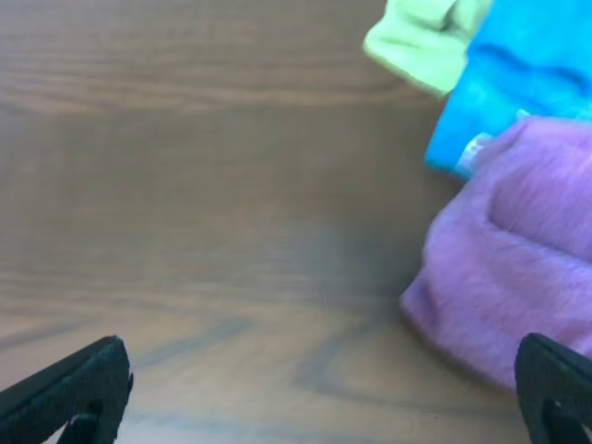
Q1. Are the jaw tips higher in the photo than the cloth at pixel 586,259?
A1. No.

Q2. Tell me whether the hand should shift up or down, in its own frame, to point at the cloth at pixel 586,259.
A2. Shift down.

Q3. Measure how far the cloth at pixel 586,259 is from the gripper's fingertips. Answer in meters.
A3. I estimate 0.218 metres.

